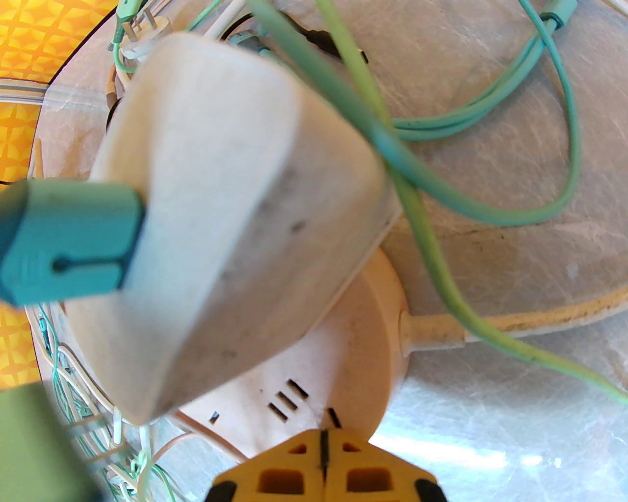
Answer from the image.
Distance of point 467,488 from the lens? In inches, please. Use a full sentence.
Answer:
Point 467,488 lies at roughly 3.9 in from the camera.
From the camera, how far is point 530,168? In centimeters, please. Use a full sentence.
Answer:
Point 530,168 sits 8.3 cm from the camera.
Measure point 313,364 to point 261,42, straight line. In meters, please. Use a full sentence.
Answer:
The distance from point 313,364 to point 261,42 is 0.129 m.
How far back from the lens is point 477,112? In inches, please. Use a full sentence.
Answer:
The range from the camera to point 477,112 is 3.3 in.
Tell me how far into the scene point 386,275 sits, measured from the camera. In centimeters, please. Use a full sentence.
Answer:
The camera sees point 386,275 at a depth of 9.6 cm.
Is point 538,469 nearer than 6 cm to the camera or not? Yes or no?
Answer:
No
